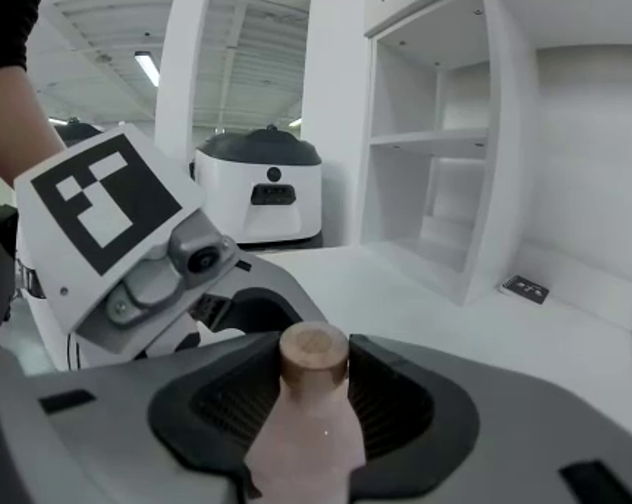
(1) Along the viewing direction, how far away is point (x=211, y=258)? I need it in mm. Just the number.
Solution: 109
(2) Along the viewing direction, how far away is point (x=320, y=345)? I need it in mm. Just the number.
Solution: 98
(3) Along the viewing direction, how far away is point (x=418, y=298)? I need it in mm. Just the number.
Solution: 337
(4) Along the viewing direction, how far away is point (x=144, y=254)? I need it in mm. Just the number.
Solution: 81
